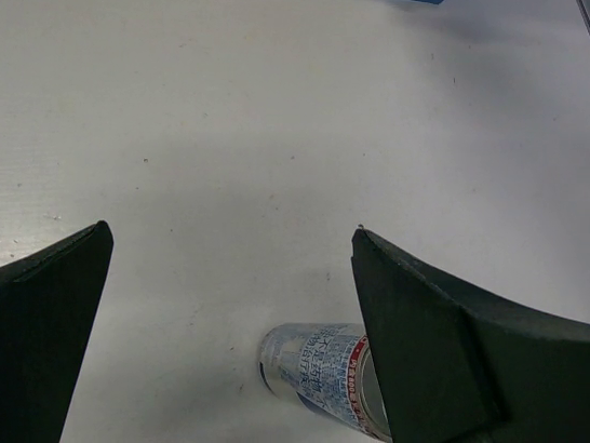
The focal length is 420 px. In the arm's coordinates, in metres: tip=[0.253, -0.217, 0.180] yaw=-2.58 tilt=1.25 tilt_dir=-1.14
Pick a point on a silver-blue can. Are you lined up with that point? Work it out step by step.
Silver-blue can: at (317, 366)
Going straight down, the gripper lands at: (155, 286)
Gap right in the picture ≈ 0.073 m
Gap up in the picture ≈ -0.048 m
Picture right, in the arm's axes = (cos(yaw), sin(yaw)) = (cos(-2.58), sin(-2.58)) = (-0.846, -0.533)
Picture up, in the arm's axes = (-sin(yaw), cos(yaw)) = (0.533, -0.846)
Move = gap right × picture right + gap up × picture up = 0.073 × (-0.846, -0.533) + (-0.048) × (0.533, -0.846) = (-0.087, 0.002) m
Goal = tip + move = (0.253, -0.217) + (-0.087, 0.002) = (0.166, -0.215) m
Length of the move = √((-0.087)² + 0.002²) = 0.087 m
Lined up (within 0.02 m)? 0.087 ≥ 0.02, so no
